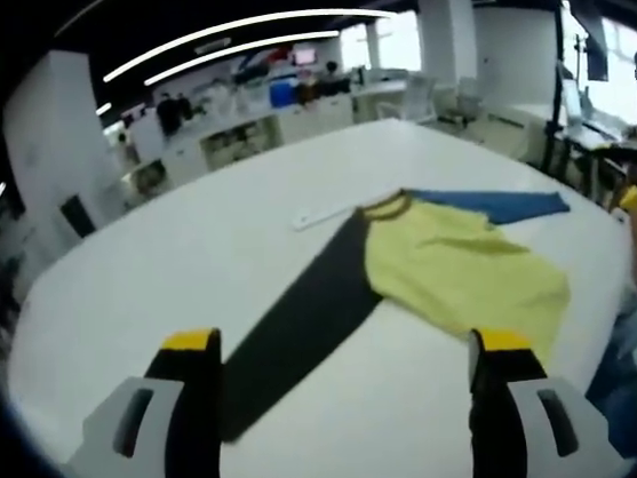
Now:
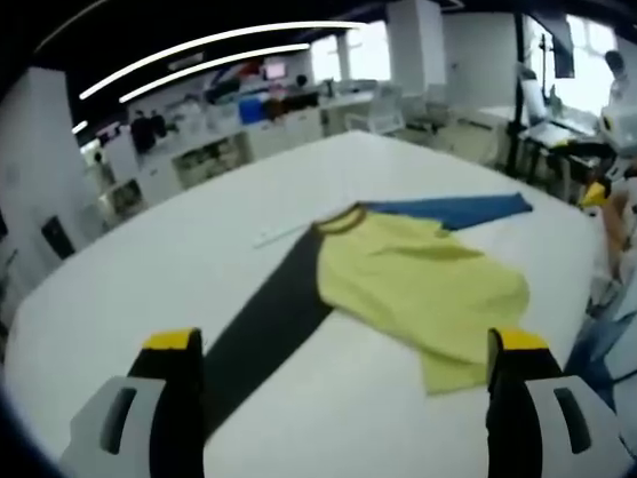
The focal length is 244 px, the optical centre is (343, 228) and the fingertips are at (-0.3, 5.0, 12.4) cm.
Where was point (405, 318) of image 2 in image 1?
[457, 312]
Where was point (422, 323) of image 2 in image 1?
[474, 317]
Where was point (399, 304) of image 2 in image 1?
[451, 297]
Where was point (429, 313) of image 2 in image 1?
[480, 307]
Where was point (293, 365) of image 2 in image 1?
[340, 356]
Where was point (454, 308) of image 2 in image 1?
[504, 303]
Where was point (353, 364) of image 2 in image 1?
[405, 357]
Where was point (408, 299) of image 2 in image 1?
[459, 291]
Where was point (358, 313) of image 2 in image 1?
[410, 304]
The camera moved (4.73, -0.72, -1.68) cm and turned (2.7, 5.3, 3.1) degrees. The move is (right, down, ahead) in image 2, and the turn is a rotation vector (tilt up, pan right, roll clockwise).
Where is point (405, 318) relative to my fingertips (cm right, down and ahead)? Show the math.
Same point in image 1: (457, 312)
Lens distortion: too large to triangulate
Estimated depth: about 31.4 cm
Right of the camera: about 8.6 cm
Down from the camera: about 12.4 cm
From the fingertips = (right, down, depth) - fingertips = (8.6, 12.4, 31.4) - (-0.3, 5.0, 12.4) = (8.9, 7.4, 19.0) cm
Between the fingers? no
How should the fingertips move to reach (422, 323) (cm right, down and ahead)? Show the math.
Same point in image 1: (474, 317)
Lens distortion: too large to triangulate
Estimated depth: about 30.5 cm
Right of the camera: about 10.9 cm
Down from the camera: about 13.0 cm
From the fingertips = (right, down, depth) - fingertips = (10.9, 13.0, 30.5) - (-0.3, 5.0, 12.4) = (11.2, 8.0, 18.1) cm
Between the fingers? no
